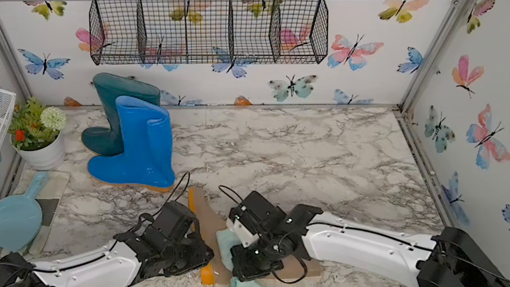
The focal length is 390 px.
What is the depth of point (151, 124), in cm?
83.9
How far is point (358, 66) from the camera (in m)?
1.16
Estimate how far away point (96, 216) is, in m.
1.00
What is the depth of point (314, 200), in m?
1.02
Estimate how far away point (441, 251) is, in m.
0.49
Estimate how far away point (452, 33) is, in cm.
102.5
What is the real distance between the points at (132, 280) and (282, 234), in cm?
25.1
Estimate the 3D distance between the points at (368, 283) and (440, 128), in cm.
51.8
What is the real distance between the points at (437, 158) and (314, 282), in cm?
57.4
